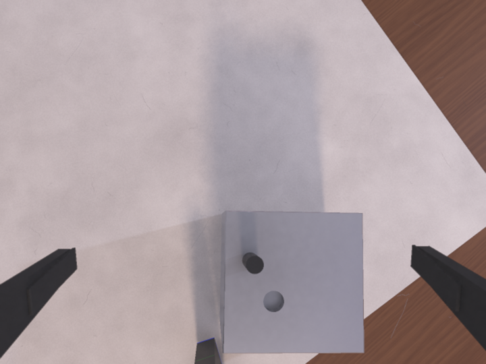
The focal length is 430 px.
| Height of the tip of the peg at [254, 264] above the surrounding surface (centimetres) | 2.4 |
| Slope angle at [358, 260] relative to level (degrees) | 1 |
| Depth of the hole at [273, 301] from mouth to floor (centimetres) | 0.7 |
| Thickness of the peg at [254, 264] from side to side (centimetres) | 0.8 |
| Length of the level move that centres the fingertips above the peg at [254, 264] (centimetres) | 1.2 |
